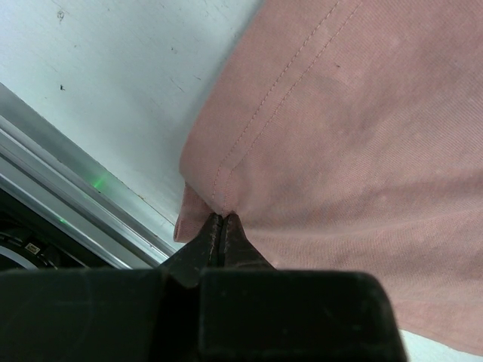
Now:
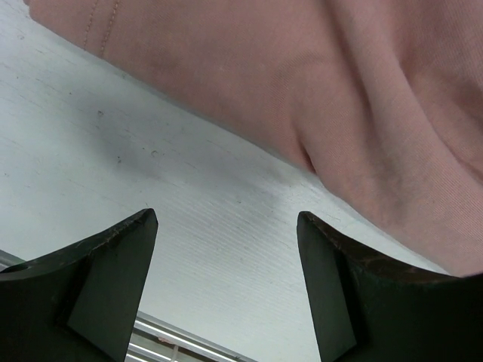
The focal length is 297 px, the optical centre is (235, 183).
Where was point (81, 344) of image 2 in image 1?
on the gripper
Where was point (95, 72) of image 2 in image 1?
out of view
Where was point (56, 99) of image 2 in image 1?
out of view
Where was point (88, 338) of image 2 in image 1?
on the gripper
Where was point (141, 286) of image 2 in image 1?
on the gripper
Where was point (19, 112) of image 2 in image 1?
out of view
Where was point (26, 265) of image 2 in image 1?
on the gripper
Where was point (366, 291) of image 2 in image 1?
on the gripper
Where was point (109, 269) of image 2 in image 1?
on the gripper
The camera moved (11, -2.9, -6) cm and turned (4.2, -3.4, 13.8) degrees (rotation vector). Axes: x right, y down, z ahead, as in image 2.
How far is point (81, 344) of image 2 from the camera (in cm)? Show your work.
Same point in image 1: it moves with the camera, so can't triangulate
Estimated depth: about 8.1 cm
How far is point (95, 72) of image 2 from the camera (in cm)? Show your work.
Same point in image 1: out of view, so can't triangulate
Estimated depth: about 14.4 cm
